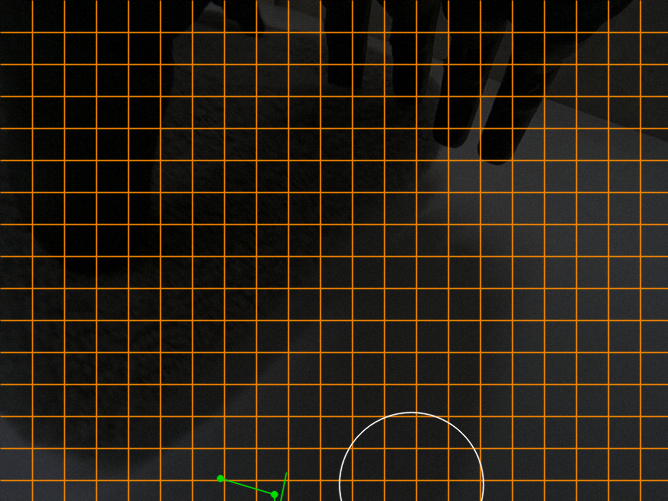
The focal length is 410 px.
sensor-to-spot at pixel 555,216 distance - 11.2 in.
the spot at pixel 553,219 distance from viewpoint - 11.0 in.
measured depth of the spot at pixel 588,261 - 9.8 in.
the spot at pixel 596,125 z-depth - 19.2 in.
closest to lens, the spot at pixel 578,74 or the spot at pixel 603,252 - The spot at pixel 603,252.
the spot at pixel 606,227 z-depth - 11.2 in.
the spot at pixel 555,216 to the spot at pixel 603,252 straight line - 1.5 in.
